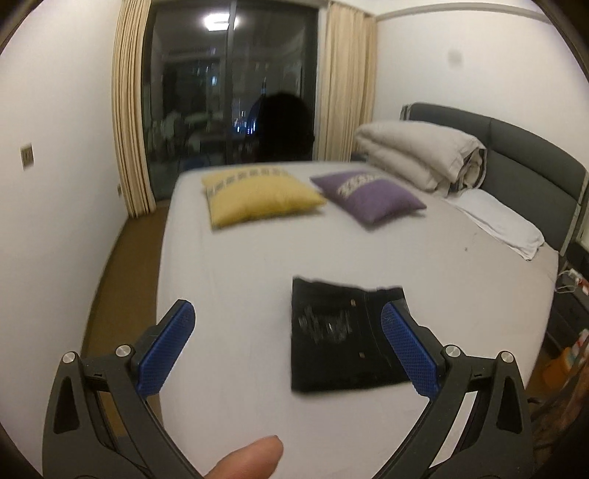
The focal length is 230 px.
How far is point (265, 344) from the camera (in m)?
0.435
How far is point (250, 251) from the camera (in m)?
0.700
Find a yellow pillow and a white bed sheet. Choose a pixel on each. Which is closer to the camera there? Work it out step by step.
Yellow pillow: at (252, 192), depth ≈ 84.9 cm
White bed sheet: at (432, 261), depth ≈ 68.8 cm
Depths: 68.8 < 84.9
Closer: white bed sheet
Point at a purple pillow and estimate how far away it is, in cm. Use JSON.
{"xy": [367, 195], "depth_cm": 89.9}
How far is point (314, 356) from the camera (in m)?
0.377
